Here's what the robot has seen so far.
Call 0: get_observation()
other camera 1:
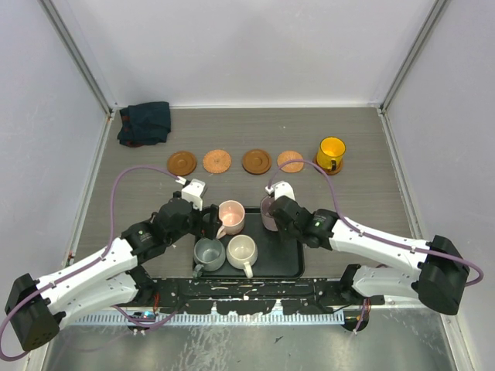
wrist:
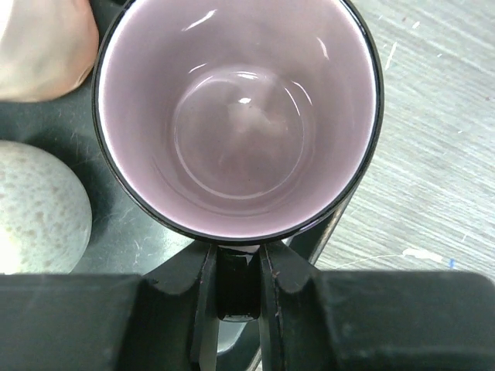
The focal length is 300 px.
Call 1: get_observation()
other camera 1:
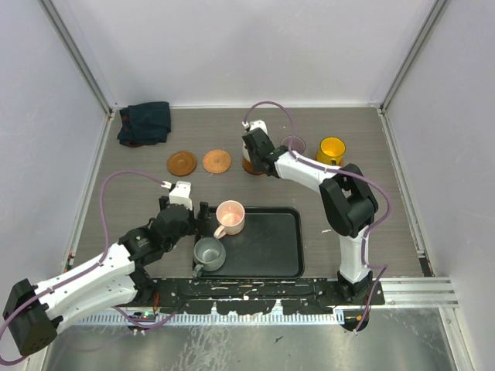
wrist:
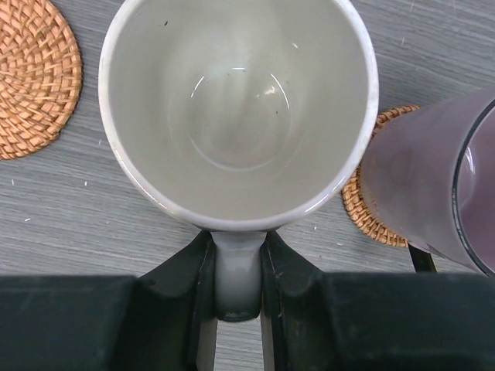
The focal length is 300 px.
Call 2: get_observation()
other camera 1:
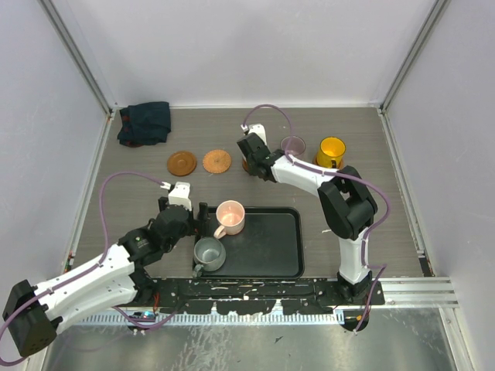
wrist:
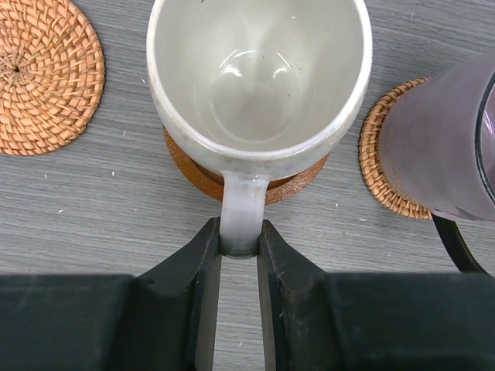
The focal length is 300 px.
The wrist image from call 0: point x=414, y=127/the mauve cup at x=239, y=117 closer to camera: The mauve cup at x=239, y=117.
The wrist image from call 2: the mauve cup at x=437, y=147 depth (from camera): 14 cm.
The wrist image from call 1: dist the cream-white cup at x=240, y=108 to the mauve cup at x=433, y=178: 9 cm.
